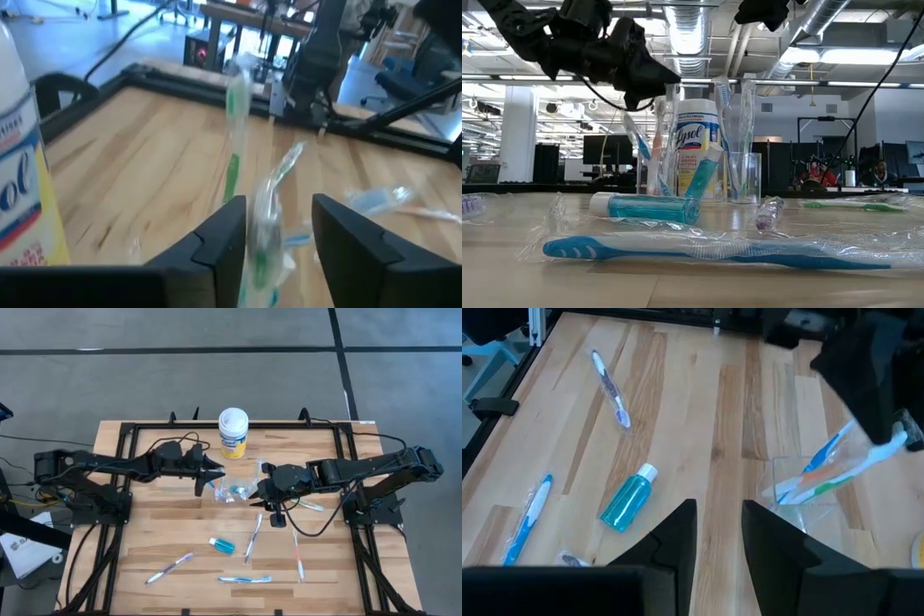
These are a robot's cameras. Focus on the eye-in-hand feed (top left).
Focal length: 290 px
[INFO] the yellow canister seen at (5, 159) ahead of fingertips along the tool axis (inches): 1.5
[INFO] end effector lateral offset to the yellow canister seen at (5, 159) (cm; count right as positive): -13.9
